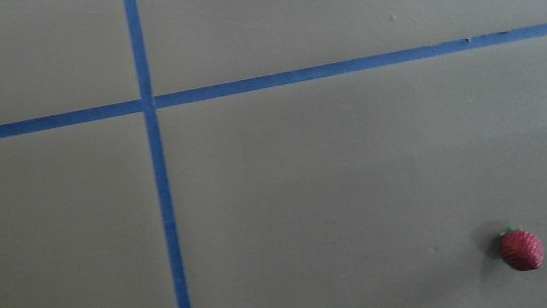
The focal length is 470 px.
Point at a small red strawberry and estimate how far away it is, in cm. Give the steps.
Position in the image: (521, 248)
Edges: (522, 231), (522, 270)
Span in pixels = 270 − 231 = 39 px
Real span ≈ 2.9 cm
Distance = focal length × real span / span in pixels = 470 × 2.9 / 39 = 34.9 cm
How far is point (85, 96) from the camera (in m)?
0.36
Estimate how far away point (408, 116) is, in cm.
37.8
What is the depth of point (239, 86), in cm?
36.9
